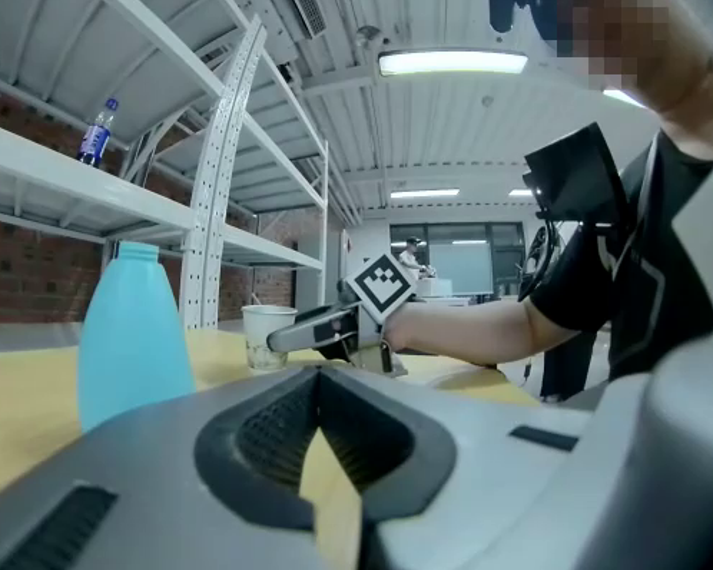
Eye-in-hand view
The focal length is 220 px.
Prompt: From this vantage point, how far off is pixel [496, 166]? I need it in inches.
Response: The depth is 119.2 inches.

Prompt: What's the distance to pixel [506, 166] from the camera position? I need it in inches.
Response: Roughly 118.2 inches.

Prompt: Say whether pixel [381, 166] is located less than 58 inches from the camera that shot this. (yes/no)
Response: no

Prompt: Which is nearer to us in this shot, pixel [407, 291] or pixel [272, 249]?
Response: Pixel [407, 291] is in front.

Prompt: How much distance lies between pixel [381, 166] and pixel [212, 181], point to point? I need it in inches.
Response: Roughly 132.2 inches.

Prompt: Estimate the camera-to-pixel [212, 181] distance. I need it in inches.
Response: Somewhere near 17.3 inches.

